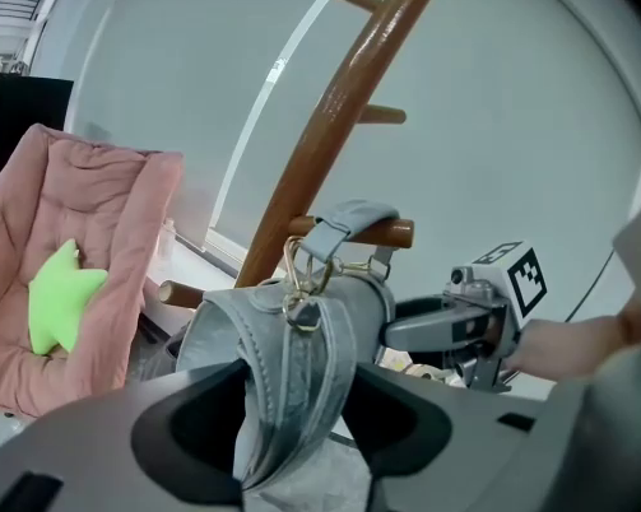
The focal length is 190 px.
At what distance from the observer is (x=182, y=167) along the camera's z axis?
500 mm

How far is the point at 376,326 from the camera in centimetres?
14.1

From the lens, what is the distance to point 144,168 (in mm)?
432

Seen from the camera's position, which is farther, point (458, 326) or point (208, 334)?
point (458, 326)

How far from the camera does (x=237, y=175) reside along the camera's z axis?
2.012ft

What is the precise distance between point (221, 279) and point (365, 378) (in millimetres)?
884

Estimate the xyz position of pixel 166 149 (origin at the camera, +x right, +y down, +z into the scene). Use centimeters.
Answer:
(-64.2, -47.9, 61.7)

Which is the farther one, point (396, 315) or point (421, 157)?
point (421, 157)

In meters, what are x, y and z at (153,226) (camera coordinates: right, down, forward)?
(-0.453, -0.092, 0.410)

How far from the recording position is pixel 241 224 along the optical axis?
2.181 ft

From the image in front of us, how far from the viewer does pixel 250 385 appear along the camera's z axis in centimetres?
7.1

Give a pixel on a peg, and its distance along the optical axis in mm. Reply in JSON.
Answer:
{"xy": [394, 233], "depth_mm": 112}

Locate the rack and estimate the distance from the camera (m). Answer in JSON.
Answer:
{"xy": [326, 124], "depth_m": 0.128}

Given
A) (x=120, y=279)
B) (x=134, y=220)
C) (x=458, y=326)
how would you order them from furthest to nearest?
(x=134, y=220)
(x=120, y=279)
(x=458, y=326)

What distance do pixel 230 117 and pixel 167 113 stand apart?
350 mm

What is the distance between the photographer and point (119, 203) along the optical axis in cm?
40.3

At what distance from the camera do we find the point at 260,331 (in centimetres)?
7.3

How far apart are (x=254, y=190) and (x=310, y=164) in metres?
0.55

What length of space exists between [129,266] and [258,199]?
44.5 centimetres
